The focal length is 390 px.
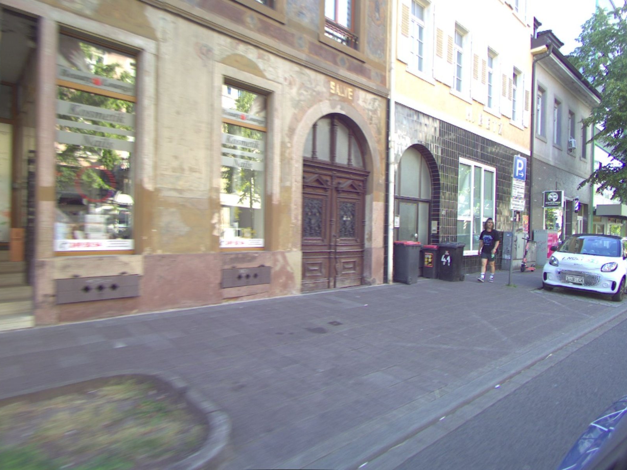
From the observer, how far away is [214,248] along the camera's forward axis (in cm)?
647

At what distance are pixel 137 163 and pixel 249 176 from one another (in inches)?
118

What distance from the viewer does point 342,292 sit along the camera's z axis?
26.8ft

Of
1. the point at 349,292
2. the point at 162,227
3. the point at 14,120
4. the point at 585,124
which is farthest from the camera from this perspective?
the point at 585,124

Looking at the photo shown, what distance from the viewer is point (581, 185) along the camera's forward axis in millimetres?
19129

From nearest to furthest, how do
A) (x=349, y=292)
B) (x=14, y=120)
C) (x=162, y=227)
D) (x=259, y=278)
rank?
(x=162, y=227)
(x=259, y=278)
(x=349, y=292)
(x=14, y=120)

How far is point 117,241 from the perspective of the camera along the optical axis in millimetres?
5559

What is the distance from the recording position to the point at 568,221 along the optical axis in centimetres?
2036

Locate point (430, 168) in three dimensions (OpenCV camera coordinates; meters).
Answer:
(3.45, -1.89, 11.69)

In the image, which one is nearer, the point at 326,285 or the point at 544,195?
the point at 326,285

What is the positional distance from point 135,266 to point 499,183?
13059mm

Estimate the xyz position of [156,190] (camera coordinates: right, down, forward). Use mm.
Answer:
(-2370, -647, 5740)

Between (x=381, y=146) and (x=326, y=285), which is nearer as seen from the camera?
(x=326, y=285)

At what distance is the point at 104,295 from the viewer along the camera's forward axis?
17.0ft

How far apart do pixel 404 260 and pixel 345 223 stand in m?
1.96

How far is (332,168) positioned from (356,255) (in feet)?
6.92

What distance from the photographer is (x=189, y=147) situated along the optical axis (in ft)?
20.0

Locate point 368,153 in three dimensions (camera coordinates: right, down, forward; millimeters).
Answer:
(1313, -1892, 9497)

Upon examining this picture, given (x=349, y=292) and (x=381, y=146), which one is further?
(x=381, y=146)

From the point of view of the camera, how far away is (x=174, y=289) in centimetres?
598

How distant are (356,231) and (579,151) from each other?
1828 centimetres

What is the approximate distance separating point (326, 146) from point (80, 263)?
5421 millimetres

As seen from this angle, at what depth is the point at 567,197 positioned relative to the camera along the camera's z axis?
17345mm
